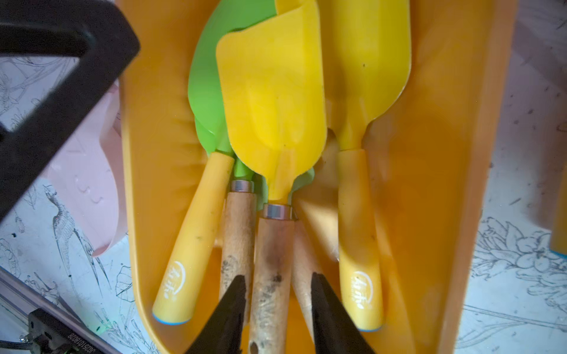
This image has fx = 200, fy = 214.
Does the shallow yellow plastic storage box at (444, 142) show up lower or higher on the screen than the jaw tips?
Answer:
The shallow yellow plastic storage box at (444, 142) is higher in the picture.
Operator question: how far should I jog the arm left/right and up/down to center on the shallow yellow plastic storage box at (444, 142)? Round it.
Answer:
The move is 0.07m to the right and 0.06m up.
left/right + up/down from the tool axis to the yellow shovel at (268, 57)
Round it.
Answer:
0.01m to the left and 0.09m up to line up with the yellow shovel at (268, 57).
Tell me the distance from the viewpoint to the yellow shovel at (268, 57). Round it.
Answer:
Depth: 0.10m.
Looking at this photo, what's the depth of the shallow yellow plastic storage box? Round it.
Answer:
The camera is 0.08m from the shallow yellow plastic storage box.
